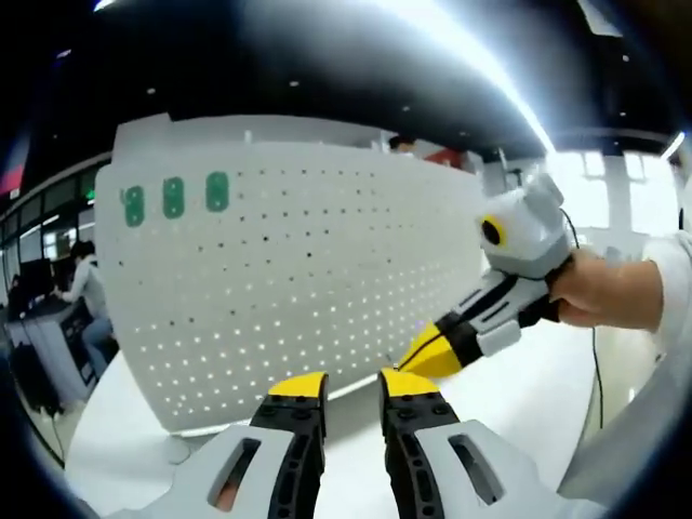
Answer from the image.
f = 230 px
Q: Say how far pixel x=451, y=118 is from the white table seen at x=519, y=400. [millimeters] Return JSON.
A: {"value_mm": 3882}
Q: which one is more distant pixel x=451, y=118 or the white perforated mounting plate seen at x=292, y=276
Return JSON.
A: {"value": "pixel x=451, y=118"}
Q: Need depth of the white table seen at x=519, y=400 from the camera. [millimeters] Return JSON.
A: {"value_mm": 230}
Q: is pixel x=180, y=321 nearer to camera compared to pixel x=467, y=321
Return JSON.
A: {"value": false}
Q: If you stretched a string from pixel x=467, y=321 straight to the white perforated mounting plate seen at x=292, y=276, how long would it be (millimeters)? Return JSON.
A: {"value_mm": 197}
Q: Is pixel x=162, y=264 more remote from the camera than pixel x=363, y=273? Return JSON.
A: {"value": false}
